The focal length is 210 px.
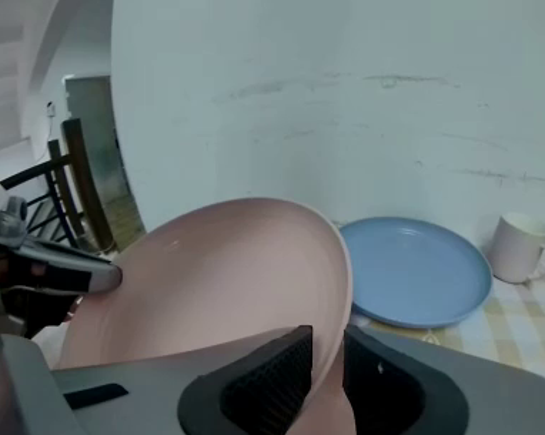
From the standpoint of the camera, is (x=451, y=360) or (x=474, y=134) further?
(x=474, y=134)

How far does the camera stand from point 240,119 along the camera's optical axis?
0.487m

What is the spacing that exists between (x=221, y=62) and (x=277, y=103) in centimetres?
18.7

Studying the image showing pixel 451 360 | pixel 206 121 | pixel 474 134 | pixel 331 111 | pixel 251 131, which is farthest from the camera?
pixel 206 121

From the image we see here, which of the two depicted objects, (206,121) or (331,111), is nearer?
(331,111)

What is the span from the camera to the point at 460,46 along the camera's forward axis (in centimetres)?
20.4

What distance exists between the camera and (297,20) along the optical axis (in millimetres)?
331

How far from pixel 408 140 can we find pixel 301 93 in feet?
0.737

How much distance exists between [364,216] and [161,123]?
0.656 m

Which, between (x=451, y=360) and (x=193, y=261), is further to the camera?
(x=193, y=261)

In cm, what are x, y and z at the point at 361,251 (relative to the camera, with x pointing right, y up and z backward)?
(14.4, -5.7, -32.6)

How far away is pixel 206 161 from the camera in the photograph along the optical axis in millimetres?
596

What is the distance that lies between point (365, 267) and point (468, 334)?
168mm

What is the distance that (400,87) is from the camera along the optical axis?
289 millimetres

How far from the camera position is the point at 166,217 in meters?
0.825

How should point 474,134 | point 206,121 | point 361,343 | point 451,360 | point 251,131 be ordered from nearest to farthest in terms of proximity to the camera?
point 451,360 < point 361,343 < point 474,134 < point 251,131 < point 206,121

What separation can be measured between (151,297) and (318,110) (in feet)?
1.288

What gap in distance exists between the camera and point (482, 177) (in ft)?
0.845

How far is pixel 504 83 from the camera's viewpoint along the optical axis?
183 millimetres

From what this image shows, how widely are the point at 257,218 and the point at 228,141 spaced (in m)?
0.382

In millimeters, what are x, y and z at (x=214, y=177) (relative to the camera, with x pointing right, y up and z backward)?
(-161, 109, -600)

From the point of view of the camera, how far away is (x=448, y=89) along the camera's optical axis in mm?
244

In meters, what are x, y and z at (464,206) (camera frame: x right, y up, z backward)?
(0.345, 0.022, -0.293)
